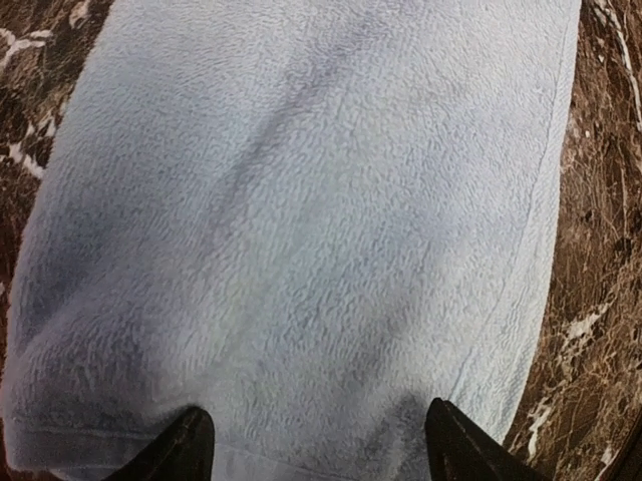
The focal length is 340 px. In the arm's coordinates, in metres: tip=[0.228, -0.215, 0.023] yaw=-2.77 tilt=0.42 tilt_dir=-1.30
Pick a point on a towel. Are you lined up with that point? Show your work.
Towel: pixel (291, 230)
Where the gripper would land: (319, 417)
Error right in the image: about -0.008 m
Error up in the image: about 0.058 m
Image right, in the arm's axes = (cos(yaw), sin(yaw)) = (cos(-2.77), sin(-2.77)) = (-0.932, -0.363)
Image up, in the arm's axes = (-sin(yaw), cos(yaw)) = (0.363, -0.932)
Move = error right * image right + error up * image up = -0.008 * (-0.932, -0.363) + 0.058 * (0.363, -0.932) = (0.029, -0.051) m
Target = tip + move = (0.228, -0.215) + (0.029, -0.051) = (0.257, -0.266) m
Length of the move = sqrt(0.029^2 + (-0.051)^2) = 0.059 m
Lined up (within 0.02 m)? 0.059 >= 0.02, so no
